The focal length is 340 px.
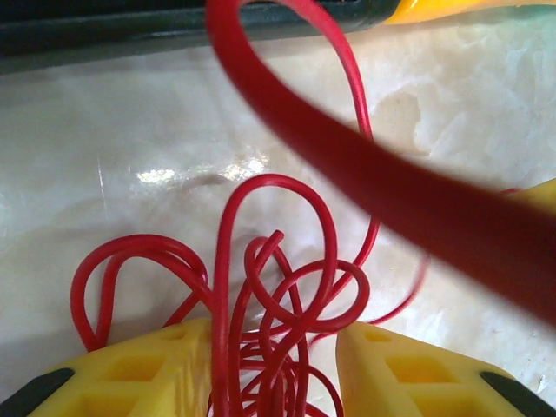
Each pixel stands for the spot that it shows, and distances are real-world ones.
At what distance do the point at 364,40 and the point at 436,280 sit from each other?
0.344ft

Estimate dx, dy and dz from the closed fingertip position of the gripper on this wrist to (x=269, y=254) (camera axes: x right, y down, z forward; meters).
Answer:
(-0.002, -0.022, 0.007)

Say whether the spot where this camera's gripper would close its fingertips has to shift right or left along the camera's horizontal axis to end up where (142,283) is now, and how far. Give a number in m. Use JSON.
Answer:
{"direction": "left", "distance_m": 0.034}

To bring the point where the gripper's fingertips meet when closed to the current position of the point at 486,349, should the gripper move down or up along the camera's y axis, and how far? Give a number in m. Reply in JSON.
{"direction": "down", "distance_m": 0.040}

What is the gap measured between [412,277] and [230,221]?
89mm

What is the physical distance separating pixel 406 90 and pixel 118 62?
10.2cm

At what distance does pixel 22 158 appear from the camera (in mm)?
73

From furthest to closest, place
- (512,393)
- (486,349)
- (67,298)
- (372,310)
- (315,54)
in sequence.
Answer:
(486,349)
(372,310)
(315,54)
(67,298)
(512,393)

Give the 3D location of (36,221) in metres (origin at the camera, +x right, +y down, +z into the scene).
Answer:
(-0.052, 0.002, 0.075)

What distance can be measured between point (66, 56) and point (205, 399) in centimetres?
8.2

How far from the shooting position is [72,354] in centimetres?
8.1

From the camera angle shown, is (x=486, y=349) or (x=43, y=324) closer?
(x=43, y=324)

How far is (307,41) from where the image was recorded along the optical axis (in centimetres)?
10.6

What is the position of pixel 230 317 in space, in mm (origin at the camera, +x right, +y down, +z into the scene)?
(-12, 31, 100)

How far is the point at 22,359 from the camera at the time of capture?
7.6 centimetres

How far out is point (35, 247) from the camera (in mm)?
75

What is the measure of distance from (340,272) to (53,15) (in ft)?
0.341

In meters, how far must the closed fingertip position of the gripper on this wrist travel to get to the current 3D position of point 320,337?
0.031

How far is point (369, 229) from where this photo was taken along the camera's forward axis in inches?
4.99

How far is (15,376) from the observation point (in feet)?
0.247

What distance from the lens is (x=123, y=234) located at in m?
0.084

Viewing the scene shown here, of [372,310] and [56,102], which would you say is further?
[372,310]

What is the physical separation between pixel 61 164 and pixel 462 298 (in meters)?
0.173

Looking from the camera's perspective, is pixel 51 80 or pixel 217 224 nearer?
pixel 51 80

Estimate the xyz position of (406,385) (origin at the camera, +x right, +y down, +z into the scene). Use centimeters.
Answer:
(2.4, 3.1, 6.0)

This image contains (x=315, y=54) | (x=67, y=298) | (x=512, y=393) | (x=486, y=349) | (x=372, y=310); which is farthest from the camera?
(x=486, y=349)

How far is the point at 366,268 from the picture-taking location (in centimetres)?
12.8
